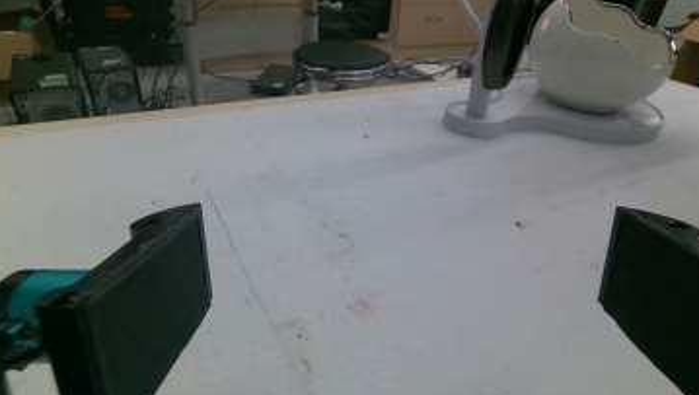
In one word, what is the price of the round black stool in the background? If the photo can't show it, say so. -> Unknown
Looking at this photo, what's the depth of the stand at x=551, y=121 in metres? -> 0.403
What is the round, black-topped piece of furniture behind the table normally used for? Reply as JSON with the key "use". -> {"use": "sitting"}
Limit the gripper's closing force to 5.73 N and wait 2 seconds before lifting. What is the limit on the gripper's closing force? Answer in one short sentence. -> The closing force is limited to 5.73 N.
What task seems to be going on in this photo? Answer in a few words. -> Open gripper over a tabletop, exact task unclear
